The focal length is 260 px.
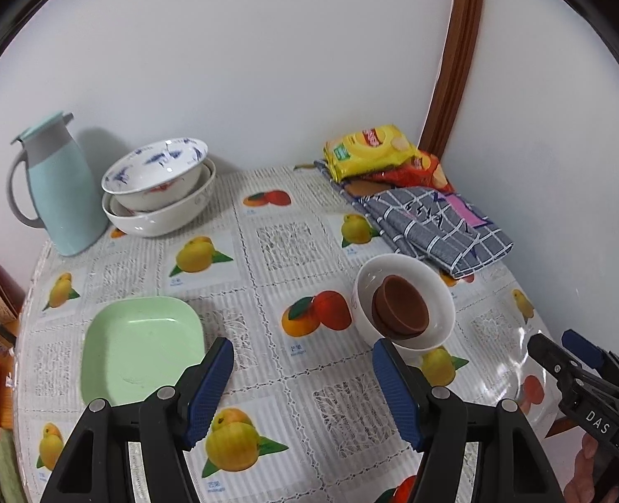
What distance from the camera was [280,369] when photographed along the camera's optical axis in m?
0.24

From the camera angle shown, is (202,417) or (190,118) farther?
(190,118)

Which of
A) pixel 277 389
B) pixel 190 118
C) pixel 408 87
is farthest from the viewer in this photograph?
pixel 408 87

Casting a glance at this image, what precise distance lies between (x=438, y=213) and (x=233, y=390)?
0.42 m

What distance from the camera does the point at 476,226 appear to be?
42.2 centimetres

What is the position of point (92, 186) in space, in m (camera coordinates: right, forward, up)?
(-0.360, 0.303, 0.122)

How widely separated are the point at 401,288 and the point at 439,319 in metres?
0.06

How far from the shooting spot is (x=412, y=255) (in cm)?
34.7

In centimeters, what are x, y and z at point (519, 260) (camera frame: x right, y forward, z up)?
(50.8, 46.2, -0.6)

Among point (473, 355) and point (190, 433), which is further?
point (473, 355)

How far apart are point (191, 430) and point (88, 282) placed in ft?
1.17

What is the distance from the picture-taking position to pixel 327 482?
159 millimetres

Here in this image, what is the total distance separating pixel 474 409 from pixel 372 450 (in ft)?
0.60

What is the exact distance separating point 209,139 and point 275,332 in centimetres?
38.8

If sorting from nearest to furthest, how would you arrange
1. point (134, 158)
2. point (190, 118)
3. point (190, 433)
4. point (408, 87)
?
point (190, 433) → point (134, 158) → point (190, 118) → point (408, 87)

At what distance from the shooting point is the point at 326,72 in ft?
1.41

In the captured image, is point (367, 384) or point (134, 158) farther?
point (134, 158)

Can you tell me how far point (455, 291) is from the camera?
13.39 inches

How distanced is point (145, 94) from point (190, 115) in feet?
0.33

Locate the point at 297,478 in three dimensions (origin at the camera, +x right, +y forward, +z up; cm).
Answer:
(-0.9, 16.0, -20.1)

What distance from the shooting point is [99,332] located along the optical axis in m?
0.20

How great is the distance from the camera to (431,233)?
333mm

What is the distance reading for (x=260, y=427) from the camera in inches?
7.60
